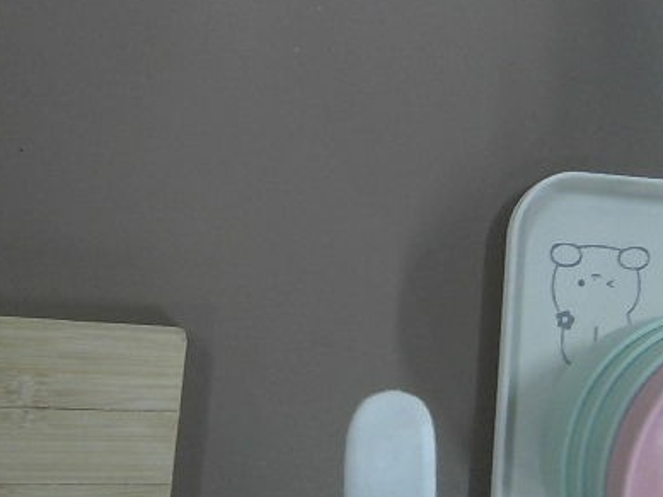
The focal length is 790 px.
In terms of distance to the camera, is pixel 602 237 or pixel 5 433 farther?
pixel 602 237

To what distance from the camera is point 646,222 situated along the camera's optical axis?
1.375 feet

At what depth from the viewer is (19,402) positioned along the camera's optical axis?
31.9 cm

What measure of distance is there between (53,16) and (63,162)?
0.204 ft

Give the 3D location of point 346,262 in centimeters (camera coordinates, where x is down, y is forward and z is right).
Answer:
(0.7, 37.3, 0.7)

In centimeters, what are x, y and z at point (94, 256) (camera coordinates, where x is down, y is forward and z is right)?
(0.3, 34.1, -10.1)

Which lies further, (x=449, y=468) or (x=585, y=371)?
(x=449, y=468)

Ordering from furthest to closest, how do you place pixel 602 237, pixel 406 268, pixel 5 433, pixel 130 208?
1. pixel 602 237
2. pixel 406 268
3. pixel 130 208
4. pixel 5 433

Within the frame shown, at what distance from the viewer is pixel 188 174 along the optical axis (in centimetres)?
35.1

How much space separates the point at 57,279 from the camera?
0.337m

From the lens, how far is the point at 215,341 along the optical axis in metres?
0.356

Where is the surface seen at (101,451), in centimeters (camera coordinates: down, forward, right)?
(8.3, 32.9, -9.4)

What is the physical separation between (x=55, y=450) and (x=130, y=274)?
7.7cm

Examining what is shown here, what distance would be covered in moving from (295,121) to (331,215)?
4.7 cm

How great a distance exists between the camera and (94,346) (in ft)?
1.073

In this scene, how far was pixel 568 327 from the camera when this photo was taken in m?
0.407

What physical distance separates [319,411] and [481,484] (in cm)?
9.3

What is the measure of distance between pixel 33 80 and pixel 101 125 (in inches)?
1.29

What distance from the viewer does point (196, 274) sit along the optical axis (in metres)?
0.353

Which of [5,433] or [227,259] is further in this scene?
[227,259]

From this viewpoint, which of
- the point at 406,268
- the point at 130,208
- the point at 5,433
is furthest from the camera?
the point at 406,268

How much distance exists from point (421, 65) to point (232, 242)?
0.126m

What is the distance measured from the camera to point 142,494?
33.4 centimetres
